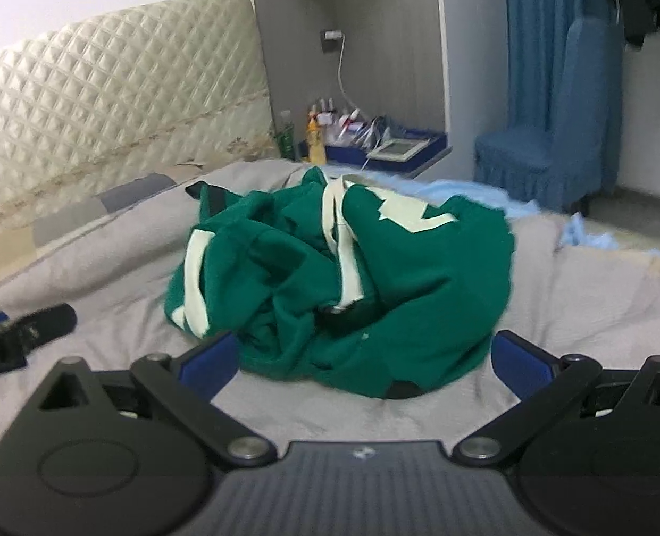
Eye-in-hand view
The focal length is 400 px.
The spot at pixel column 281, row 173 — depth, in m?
0.800 meters
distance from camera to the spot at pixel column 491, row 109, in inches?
59.9 inches
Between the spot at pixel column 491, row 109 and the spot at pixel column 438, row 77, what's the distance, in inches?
19.1 inches
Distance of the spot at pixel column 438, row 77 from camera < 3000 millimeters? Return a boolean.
true
